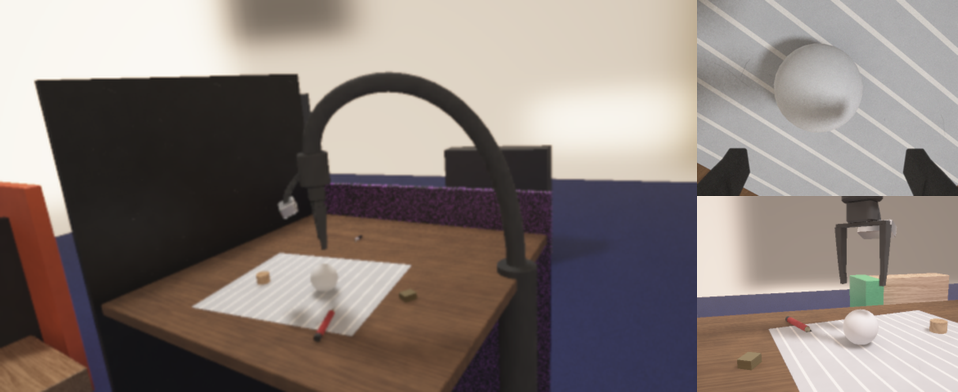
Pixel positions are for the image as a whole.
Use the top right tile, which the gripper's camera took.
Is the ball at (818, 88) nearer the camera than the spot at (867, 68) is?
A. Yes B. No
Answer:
A
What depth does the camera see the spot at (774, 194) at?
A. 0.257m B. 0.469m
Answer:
A
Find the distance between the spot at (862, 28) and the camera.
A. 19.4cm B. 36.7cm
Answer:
A
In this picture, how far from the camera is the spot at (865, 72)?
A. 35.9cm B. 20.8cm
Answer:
B
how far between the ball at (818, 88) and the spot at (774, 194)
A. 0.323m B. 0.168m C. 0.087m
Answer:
B
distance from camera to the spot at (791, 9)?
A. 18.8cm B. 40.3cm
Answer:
A
